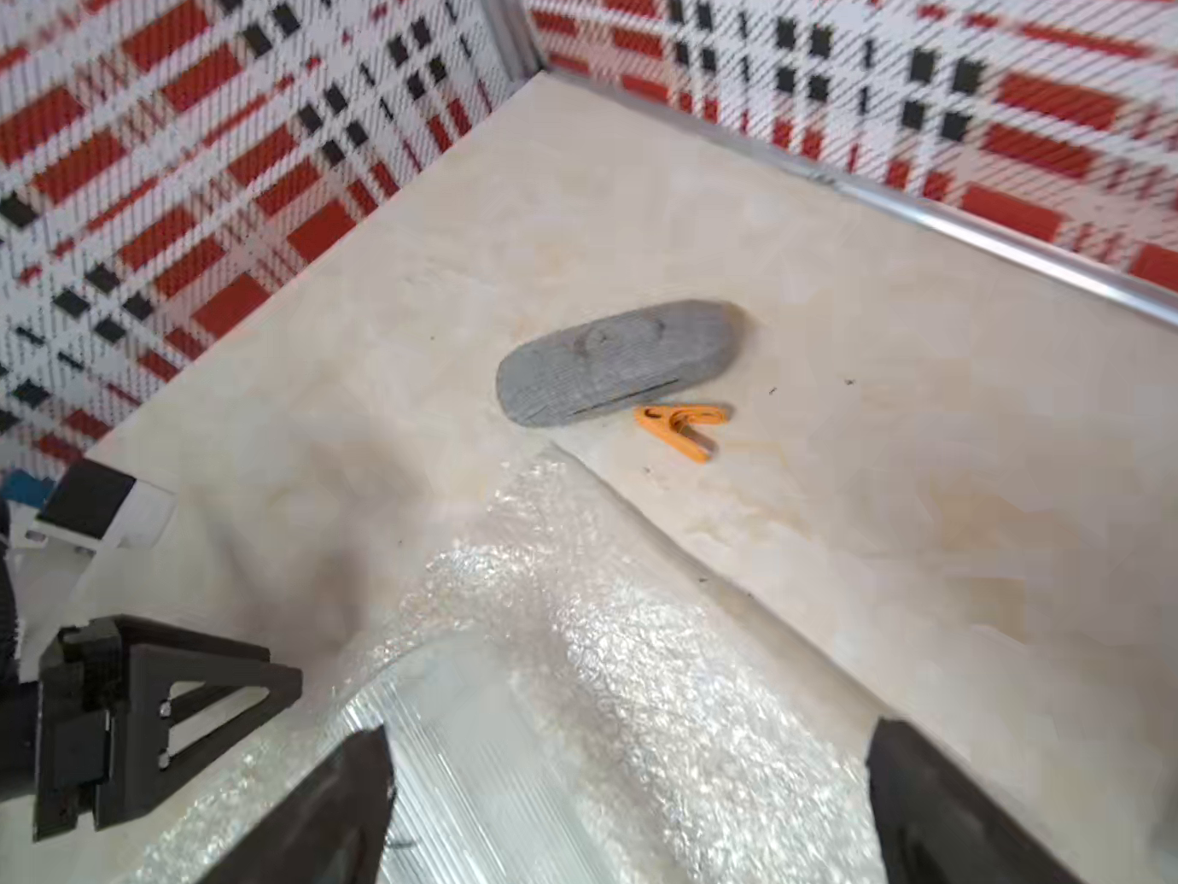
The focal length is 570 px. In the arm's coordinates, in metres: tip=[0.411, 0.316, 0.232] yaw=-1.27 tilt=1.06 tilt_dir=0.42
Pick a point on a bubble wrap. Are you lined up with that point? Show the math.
Bubble wrap: pixel (720, 804)
Spot straight below the gripper: (706, 835)
Error right in the image: about 0.008 m
Error up in the image: about 0.012 m
Image right, in the arm's axes = (cos(yaw), sin(yaw)) = (cos(-1.27), sin(-1.27)) = (0.296, -0.955)
Image up, in the arm's axes = (-sin(yaw), cos(yaw)) = (0.955, 0.296)
Move = error right * image right + error up * image up = 0.008 * (0.296, -0.955) + 0.012 * (0.955, 0.296) = (0.014, -0.004) m
New position = tip + move = (0.411, 0.316) + (0.014, -0.004) = (0.425, 0.312) m
Length of the move = sqrt(0.014^2 + (-0.004)^2) = 0.015 m
Lined up (within 0.02 m)? 0.015 < 0.02, so yes
